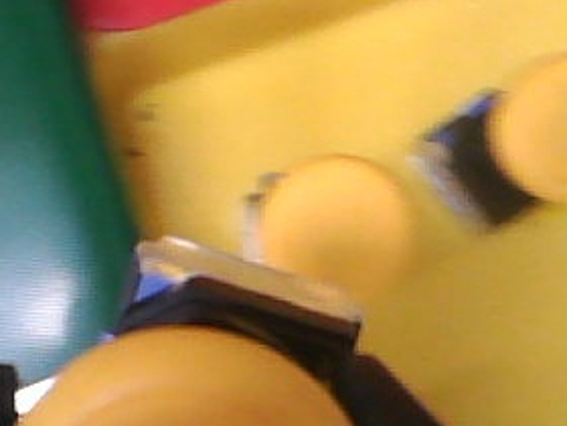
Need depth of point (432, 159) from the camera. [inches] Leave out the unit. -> 12.1
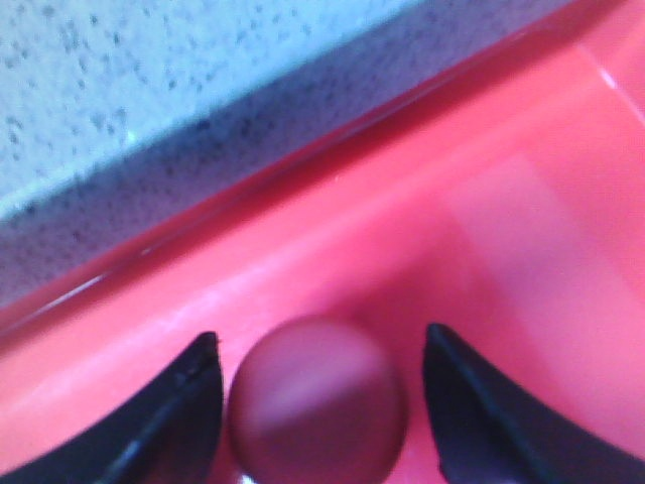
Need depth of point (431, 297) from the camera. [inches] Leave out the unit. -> 7.2
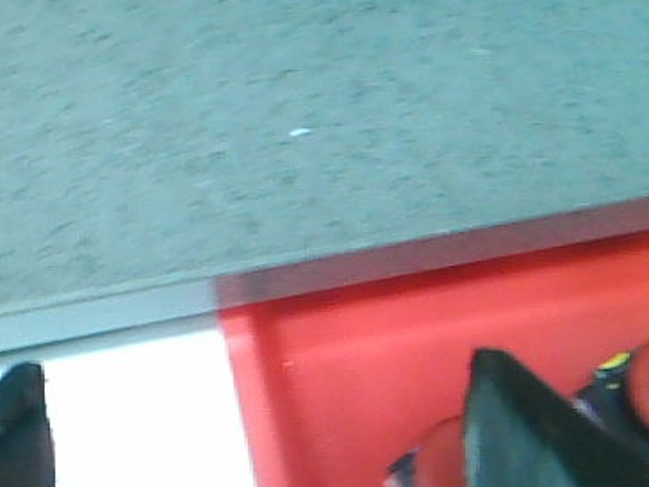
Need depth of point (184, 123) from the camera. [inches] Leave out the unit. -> 12.5
